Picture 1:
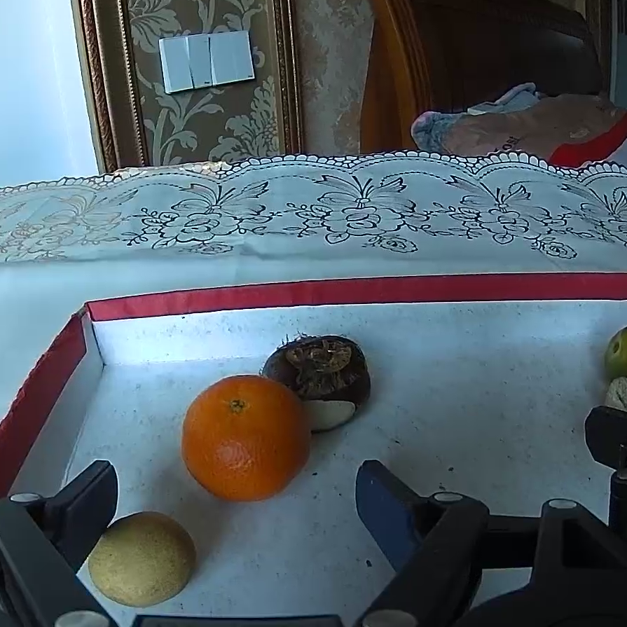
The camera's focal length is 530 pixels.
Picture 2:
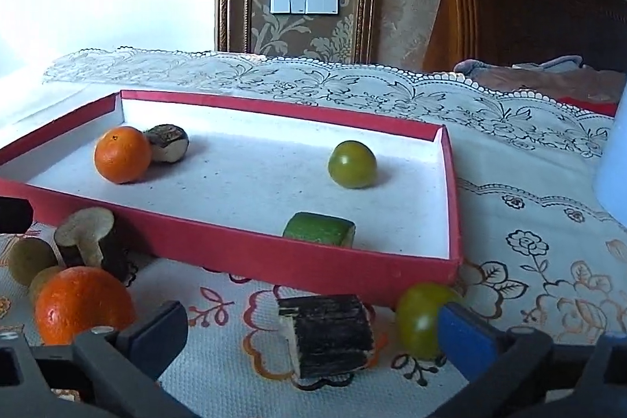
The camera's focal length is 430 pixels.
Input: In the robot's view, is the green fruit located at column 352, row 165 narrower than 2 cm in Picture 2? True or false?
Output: False.
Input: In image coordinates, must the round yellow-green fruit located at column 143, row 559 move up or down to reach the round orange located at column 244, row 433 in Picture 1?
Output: Up.
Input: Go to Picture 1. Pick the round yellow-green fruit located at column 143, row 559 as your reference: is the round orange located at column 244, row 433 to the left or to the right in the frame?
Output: Right.
